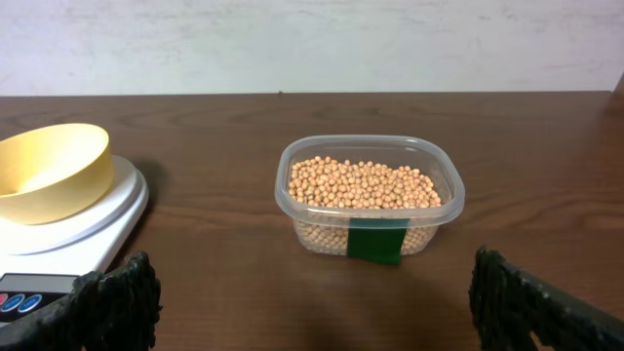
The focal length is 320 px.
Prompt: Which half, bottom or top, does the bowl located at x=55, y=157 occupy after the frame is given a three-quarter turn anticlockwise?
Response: top

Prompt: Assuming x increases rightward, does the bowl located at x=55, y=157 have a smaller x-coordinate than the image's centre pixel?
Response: yes

